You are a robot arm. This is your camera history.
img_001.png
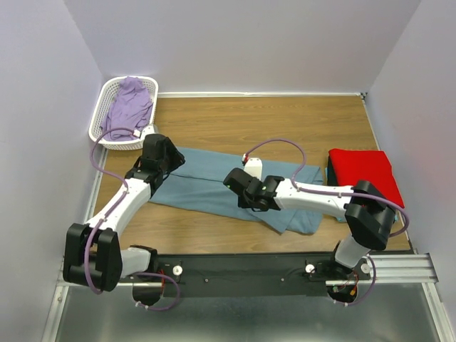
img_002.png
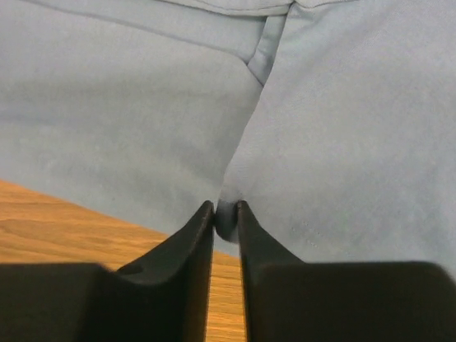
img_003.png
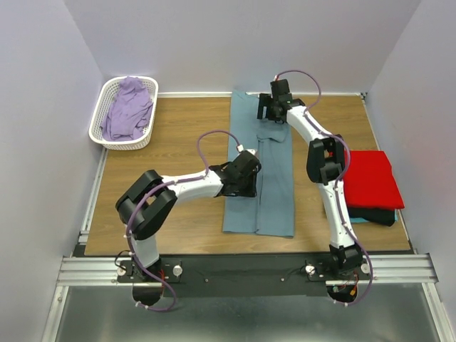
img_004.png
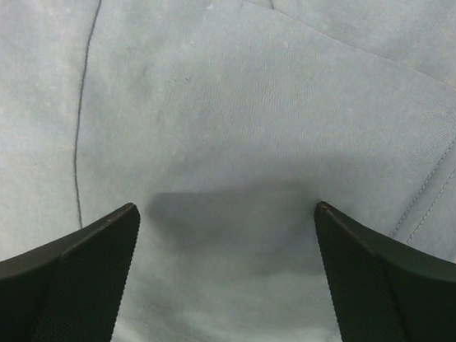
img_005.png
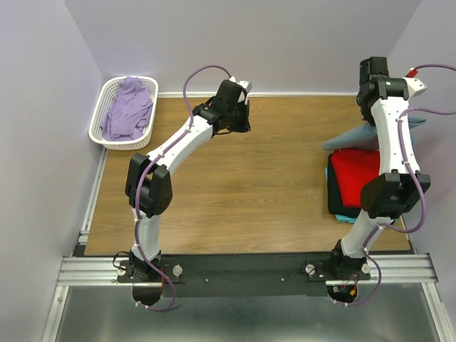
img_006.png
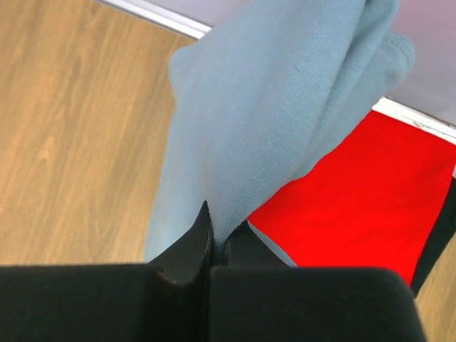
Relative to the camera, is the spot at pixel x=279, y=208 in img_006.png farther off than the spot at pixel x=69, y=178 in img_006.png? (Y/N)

N

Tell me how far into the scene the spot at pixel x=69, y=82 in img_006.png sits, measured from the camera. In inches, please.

roughly 16.1 in

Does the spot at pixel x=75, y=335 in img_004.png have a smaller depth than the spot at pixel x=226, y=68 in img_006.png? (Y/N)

Y

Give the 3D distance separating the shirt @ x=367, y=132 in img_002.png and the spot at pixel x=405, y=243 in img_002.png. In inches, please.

roughly 2.8 in

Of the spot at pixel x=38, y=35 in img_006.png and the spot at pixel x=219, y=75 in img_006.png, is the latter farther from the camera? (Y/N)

N

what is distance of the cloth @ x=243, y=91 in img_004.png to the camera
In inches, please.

roughly 6.1 in

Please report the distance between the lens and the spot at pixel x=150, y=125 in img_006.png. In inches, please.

roughly 16.0 in

